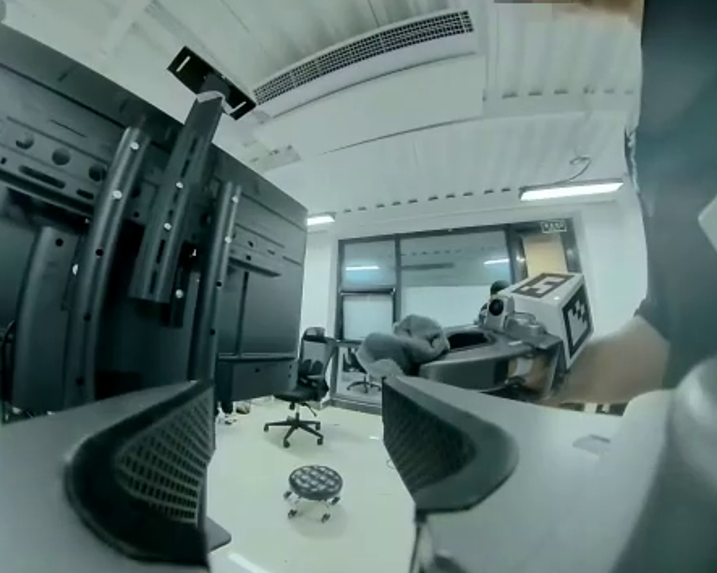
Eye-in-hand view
Along the camera's viewing axis, point <282, 133> is 160.3 centimeters out.
The camera sees point <496, 196> at a depth of 316.2 centimeters.
Straight-line distance, point <282, 133> to point <266, 264>: 154.5 centimeters.
distance from point <220, 259> to point <496, 196> is roughly 368.7 centimeters
The image puts point <220, 259> at a depth of 41.7 centimeters.
In the depth comparison of point <439, 298> and point <394, 384>, the closer one is point <394, 384>.
The distance from the camera to point <301, 251> is 89.7 centimeters.
